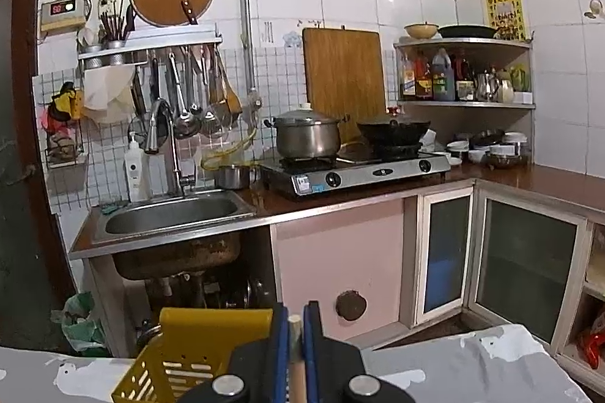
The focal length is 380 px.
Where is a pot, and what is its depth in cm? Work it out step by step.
Position in the image: (307, 133)
Edge pixels: (305, 104), (309, 159)
Size in the image = √((309 − 305)² + (159 − 104)²) = 55 px
True size ≈ 20.7 cm
Depth = focal length × true size / size in the image = 380 × 20.7 / 55 = 143.0 cm
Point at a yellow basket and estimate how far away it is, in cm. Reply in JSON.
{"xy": [194, 343], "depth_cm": 31.2}
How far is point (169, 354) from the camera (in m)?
0.32
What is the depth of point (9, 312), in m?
1.37
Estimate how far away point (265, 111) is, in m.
1.62
